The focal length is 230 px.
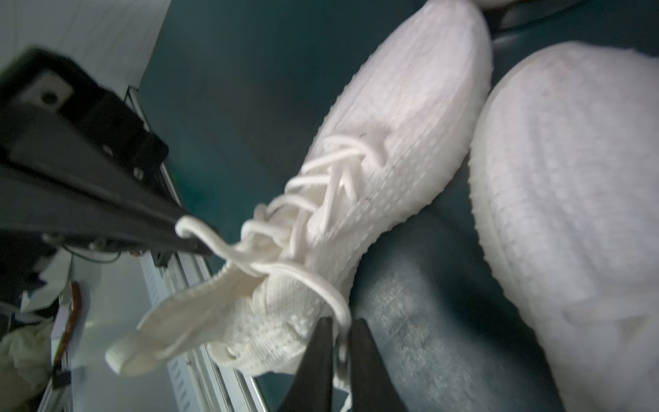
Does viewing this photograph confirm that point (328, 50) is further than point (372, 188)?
Yes

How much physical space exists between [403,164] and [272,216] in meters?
0.072

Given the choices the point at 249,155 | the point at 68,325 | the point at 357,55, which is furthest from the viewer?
the point at 68,325

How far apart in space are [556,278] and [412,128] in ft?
0.255

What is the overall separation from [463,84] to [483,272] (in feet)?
0.312

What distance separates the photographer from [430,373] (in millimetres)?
138

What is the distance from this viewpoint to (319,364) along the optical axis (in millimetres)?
69

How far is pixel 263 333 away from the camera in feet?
0.410

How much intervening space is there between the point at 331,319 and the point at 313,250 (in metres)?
0.031

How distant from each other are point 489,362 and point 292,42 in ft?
0.960

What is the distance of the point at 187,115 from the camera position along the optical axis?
13.82 inches

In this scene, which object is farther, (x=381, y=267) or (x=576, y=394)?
(x=381, y=267)

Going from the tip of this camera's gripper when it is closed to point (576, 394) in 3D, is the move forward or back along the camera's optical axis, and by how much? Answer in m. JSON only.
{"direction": "back", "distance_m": 0.020}

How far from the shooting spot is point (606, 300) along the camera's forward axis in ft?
0.230

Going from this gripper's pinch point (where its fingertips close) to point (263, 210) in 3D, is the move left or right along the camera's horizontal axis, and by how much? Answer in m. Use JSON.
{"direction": "left", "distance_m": 0.039}

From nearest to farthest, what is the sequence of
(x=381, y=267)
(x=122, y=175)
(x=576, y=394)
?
(x=576, y=394), (x=122, y=175), (x=381, y=267)

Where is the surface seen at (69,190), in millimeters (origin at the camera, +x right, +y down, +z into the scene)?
(-105, -4, 91)

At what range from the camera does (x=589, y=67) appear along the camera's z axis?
93 mm

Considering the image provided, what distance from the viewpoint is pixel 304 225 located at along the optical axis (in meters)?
0.113

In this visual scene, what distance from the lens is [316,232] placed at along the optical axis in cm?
11.0

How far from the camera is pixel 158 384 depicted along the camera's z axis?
29.7 cm

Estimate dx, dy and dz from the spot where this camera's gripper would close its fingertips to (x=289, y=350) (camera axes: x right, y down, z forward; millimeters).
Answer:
(-26, 27, 35)

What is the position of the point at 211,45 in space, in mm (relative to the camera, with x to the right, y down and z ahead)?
(-179, -213, 336)

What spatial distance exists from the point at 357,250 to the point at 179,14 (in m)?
0.540

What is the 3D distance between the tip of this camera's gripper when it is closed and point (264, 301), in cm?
4.1

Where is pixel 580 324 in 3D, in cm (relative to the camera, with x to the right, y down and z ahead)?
(7.7, 3.6, 7.3)

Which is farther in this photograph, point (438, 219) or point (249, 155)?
point (249, 155)
